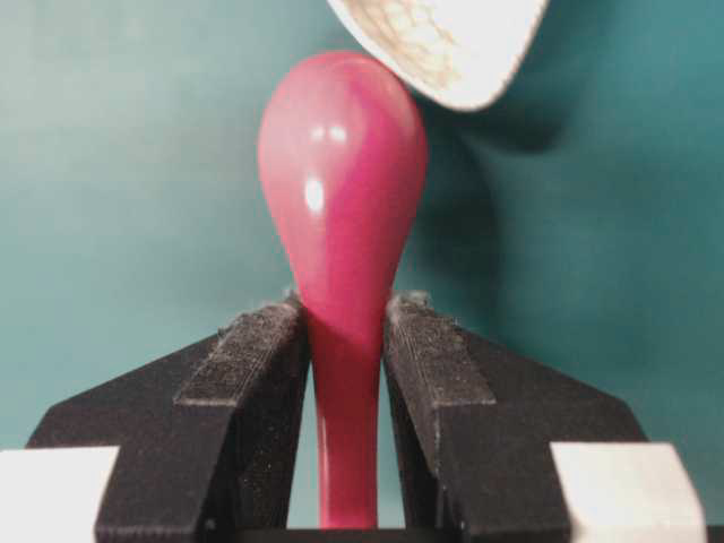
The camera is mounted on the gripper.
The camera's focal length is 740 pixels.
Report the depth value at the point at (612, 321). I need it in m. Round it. 0.19
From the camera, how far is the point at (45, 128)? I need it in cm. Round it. 23
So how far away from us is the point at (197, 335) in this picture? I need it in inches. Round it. 8
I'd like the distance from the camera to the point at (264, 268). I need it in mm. 211
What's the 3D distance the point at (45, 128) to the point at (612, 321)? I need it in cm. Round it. 18
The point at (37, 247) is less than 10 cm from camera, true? no
